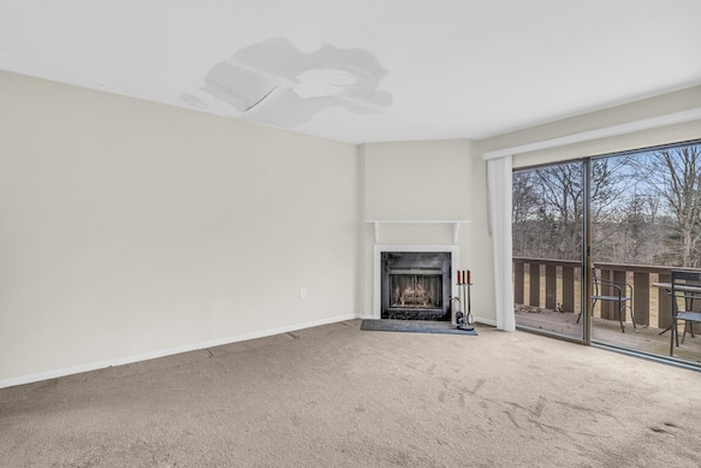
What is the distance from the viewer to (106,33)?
2.18 metres

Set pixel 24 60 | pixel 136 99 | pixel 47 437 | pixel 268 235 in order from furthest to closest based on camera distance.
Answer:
pixel 268 235, pixel 136 99, pixel 24 60, pixel 47 437

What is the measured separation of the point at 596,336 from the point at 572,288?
0.73 m

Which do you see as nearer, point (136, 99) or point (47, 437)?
point (47, 437)

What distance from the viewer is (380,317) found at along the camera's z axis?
470cm

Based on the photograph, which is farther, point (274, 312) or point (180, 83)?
point (274, 312)

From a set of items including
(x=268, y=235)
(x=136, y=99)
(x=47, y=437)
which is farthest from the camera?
(x=268, y=235)

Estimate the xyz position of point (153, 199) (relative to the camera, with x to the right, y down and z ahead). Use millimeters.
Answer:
(-1777, -314, 3291)

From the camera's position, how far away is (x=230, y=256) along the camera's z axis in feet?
12.3

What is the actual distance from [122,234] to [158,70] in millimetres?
1392

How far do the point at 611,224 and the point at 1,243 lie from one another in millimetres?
5791

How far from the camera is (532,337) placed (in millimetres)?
4014

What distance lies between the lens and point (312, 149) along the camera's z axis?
14.5ft

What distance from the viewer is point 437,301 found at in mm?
4698

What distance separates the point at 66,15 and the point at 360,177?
3319 millimetres

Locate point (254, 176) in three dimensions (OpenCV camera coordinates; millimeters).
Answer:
(-1034, -619, 3931)

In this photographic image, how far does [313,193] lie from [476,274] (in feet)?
7.55

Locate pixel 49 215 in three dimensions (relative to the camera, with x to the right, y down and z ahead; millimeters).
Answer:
(-2325, -139, 2821)

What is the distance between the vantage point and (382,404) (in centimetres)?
242

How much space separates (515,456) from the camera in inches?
73.6

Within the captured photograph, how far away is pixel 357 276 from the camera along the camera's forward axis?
4.84 m

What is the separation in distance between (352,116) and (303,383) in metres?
2.52

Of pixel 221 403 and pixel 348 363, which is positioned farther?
pixel 348 363
